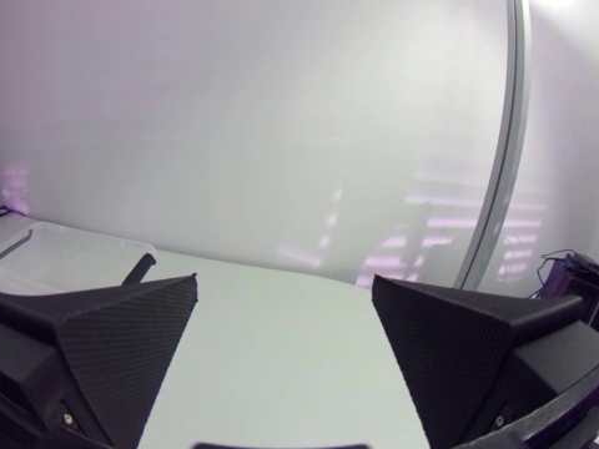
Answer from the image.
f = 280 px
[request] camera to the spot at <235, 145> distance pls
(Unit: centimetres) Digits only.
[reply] 71.4
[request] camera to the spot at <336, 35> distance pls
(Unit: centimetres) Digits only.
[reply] 63.3
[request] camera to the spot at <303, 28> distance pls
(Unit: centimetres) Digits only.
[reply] 62.0
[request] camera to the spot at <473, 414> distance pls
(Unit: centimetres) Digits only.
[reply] 5.0
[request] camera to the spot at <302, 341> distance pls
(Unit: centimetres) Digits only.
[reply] 54.8
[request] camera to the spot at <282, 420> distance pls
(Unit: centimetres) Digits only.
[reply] 35.5
